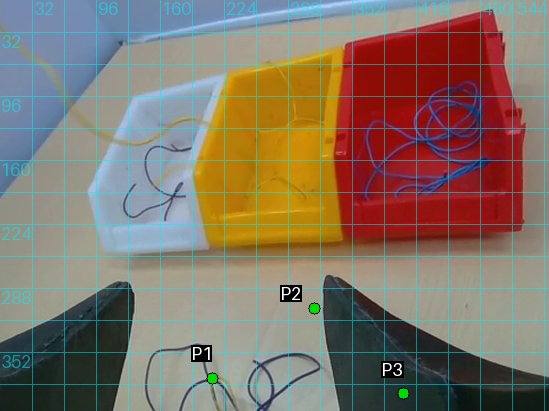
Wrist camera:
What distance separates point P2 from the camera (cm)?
The camera is 35.0 centimetres from point P2.
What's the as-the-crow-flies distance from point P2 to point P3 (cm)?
Around 27.8 centimetres.
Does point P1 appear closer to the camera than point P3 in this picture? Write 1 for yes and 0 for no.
0
